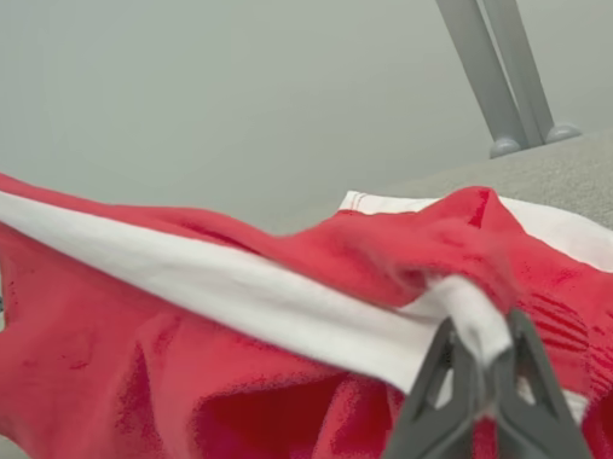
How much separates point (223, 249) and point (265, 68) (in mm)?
614

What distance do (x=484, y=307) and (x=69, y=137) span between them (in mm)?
912

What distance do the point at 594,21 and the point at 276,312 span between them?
21.47 inches

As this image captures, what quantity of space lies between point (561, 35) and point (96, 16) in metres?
0.537

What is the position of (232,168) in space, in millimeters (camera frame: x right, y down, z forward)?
(-92, -80, 857)

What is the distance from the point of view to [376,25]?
0.659 metres

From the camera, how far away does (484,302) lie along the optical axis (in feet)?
0.319

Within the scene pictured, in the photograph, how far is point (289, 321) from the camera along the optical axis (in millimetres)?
144

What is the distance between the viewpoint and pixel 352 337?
130 millimetres

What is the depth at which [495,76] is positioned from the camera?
635mm

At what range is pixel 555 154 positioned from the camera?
0.341 meters

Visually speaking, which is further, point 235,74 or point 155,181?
point 155,181

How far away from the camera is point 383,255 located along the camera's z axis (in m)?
0.115

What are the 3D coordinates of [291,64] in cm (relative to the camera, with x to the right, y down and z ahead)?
(-1.2, -18.8, 72.8)

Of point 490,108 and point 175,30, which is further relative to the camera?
point 175,30

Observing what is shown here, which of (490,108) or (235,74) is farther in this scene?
(235,74)

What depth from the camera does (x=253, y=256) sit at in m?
0.156
